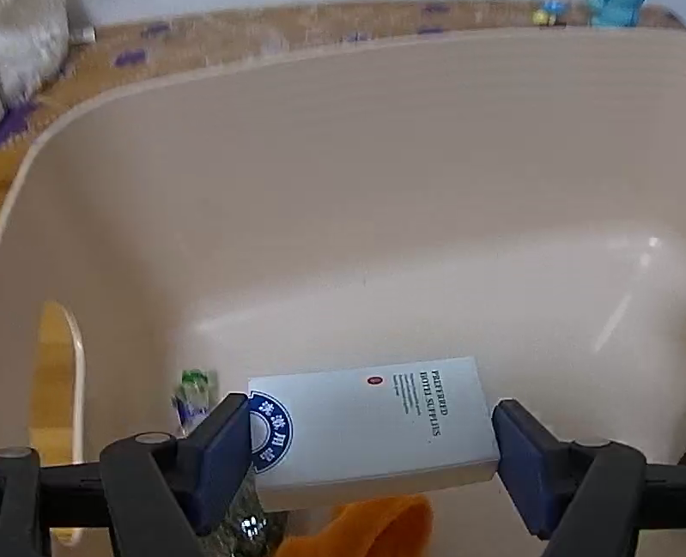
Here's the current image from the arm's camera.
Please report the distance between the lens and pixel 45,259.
18.7 centimeters

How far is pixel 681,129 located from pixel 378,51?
15.2 centimeters

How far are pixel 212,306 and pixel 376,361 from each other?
7.7 centimeters

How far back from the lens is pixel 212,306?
28.3 centimeters

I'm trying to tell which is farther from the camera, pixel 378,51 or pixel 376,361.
Pixel 376,361

